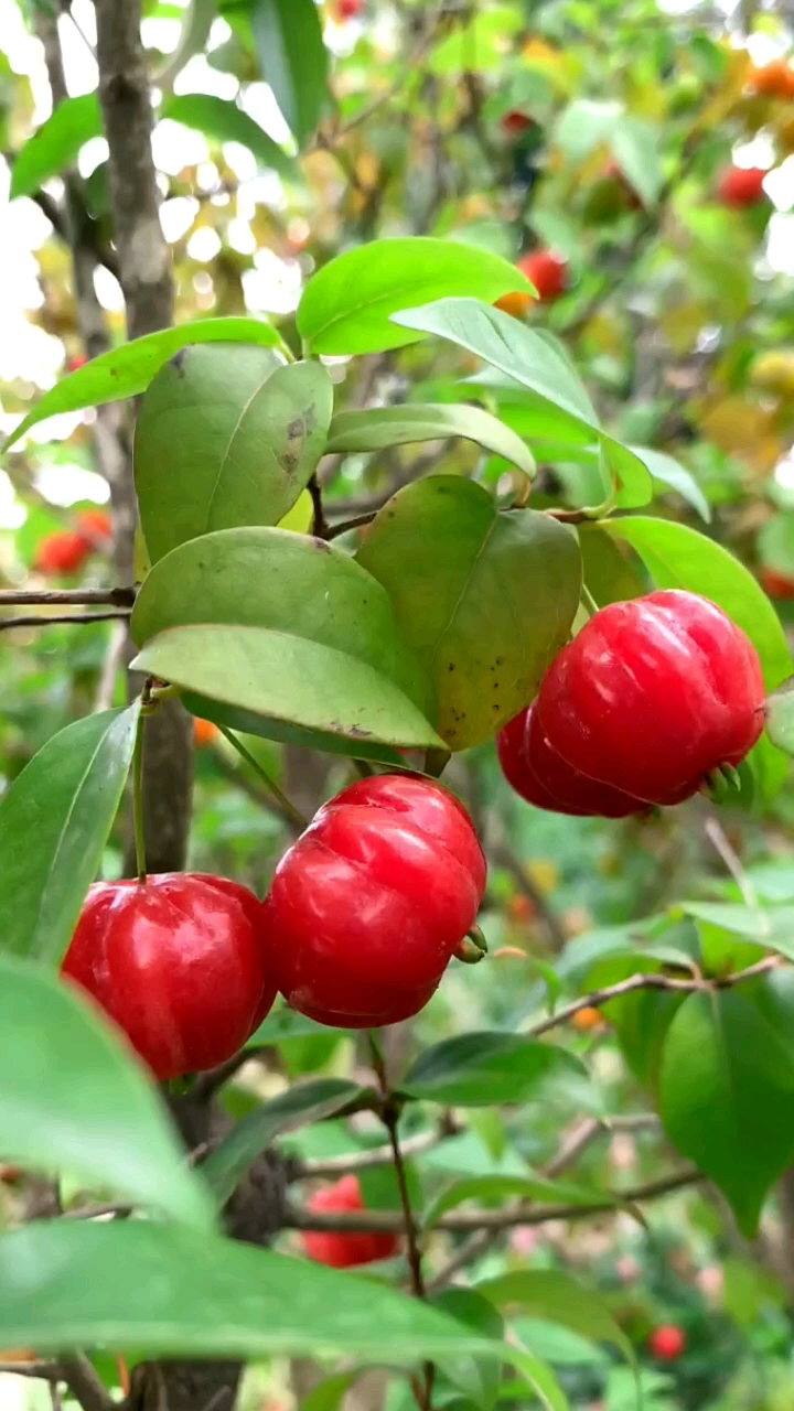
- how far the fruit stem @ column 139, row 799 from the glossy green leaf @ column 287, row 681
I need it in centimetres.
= 3.4
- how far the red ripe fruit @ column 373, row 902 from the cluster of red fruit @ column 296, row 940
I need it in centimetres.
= 0.9
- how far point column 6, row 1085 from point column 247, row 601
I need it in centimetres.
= 7.3
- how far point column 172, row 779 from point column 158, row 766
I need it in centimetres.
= 0.3
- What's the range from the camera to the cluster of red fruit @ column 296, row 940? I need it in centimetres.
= 18.1
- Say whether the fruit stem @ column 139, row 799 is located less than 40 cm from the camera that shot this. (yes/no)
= Yes.
